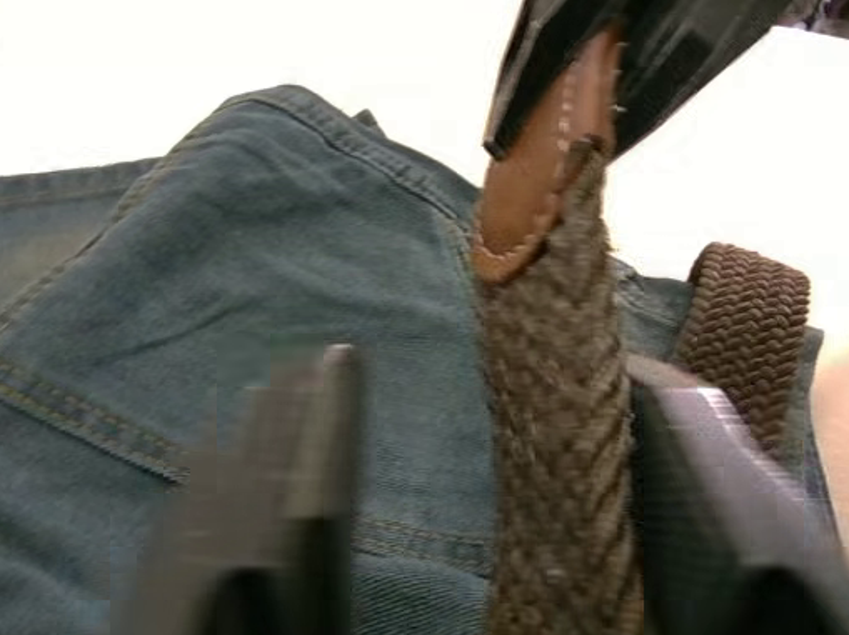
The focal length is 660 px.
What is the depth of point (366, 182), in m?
0.272
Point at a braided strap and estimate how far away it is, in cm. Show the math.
Location: (743, 330)
Opposite edges: (681, 333), (800, 359)
Size in the image = √((800 − 681)² + (359 − 333)²) = 122 px
Actual size ≈ 3.8 cm
Distance from the camera = focal length × actual size / size in the image = 660 × 3.8 / 122 = 20.6 cm
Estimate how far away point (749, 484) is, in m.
0.062
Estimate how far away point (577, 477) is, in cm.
6.8
